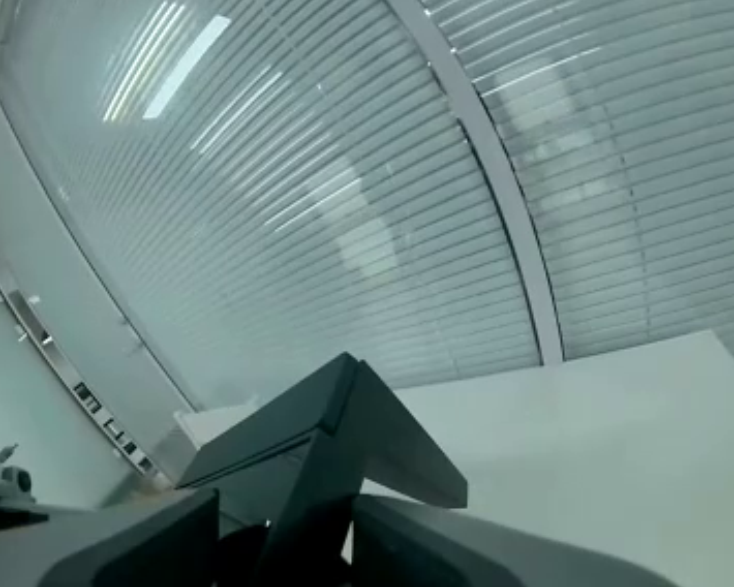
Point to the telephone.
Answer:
(313, 445)

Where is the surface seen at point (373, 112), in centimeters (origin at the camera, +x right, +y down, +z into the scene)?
(1.7, -26.5, 44.5)

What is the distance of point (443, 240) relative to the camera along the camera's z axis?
499mm

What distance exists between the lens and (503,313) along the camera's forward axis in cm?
51.4

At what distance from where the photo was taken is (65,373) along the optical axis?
1.79 meters

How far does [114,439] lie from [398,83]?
3.16 m

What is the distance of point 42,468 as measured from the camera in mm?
1375

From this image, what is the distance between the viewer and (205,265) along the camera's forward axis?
26.08 inches

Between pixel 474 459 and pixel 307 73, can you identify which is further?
pixel 307 73

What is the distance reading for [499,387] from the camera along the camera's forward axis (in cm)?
48.8

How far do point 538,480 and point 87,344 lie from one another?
5.493ft

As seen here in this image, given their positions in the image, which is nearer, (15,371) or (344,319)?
(344,319)

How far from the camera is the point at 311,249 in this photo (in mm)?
573

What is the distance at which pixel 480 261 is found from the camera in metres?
0.49

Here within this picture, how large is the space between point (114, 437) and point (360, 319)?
2867 millimetres

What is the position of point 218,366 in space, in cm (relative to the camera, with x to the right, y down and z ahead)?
(-42.6, 20.6, 81.2)

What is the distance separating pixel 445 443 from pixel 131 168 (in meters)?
0.86
